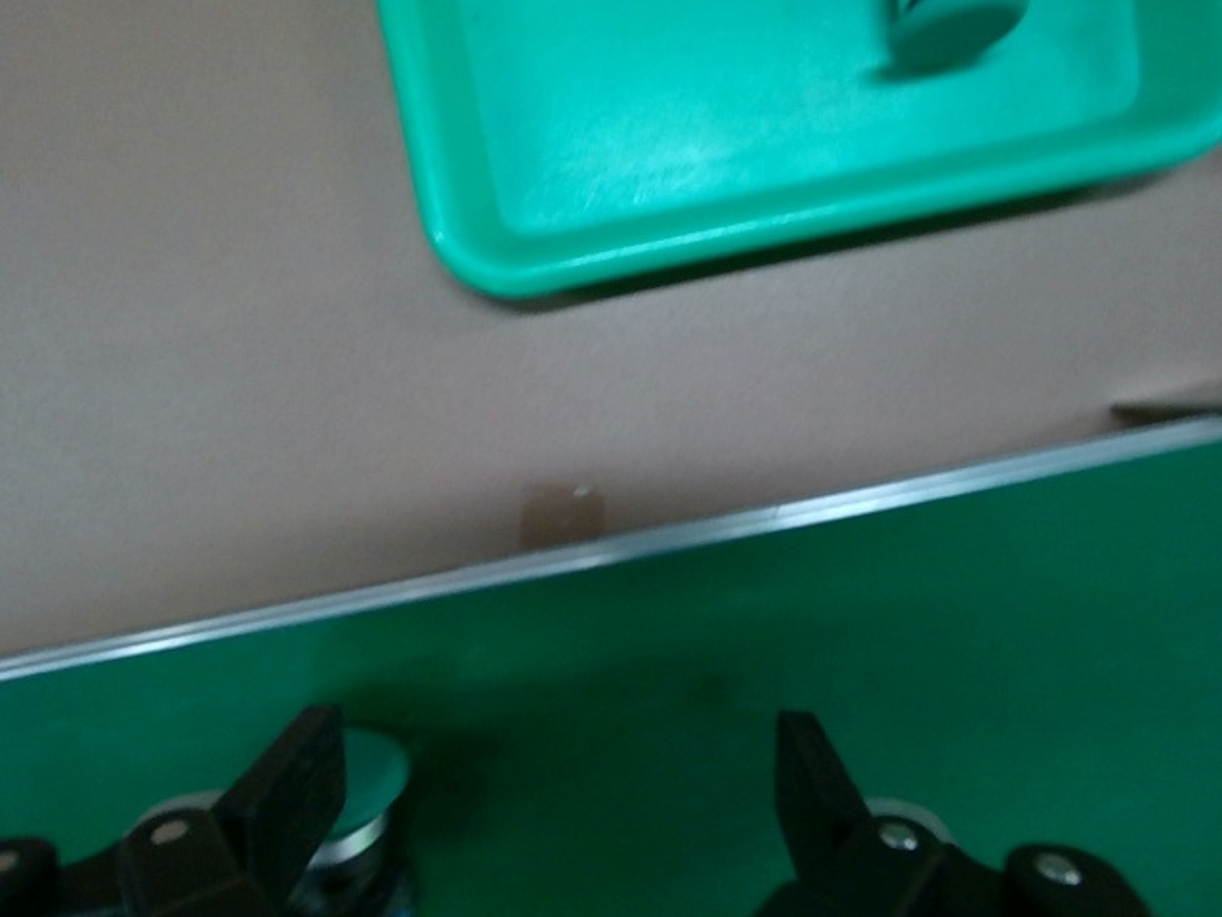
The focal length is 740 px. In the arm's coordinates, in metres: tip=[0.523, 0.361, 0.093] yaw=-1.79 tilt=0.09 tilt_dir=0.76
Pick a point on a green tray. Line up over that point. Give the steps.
Green tray: at (596, 138)
Going straight down, the gripper lands at: (580, 684)
Error right in the picture ≈ 0.001 m
Error up in the picture ≈ 0.162 m
Picture right, in the arm's axes = (cos(yaw), sin(yaw)) = (cos(-1.79), sin(-1.79)) = (-0.217, -0.976)
Picture up, in the arm's axes = (-sin(yaw), cos(yaw)) = (0.976, -0.217)
Move = error right × picture right + error up × picture up = 0.001 × (-0.217, -0.976) + 0.162 × (0.976, -0.217) = (0.158, -0.036) m
New position = tip + move = (0.523, 0.361) + (0.158, -0.036) = (0.681, 0.325) m
Distance to move = √(0.158² + (-0.036)²) = 0.162 m
Lined up already (within 0.02 m)? 0.162 ≥ 0.02, so no
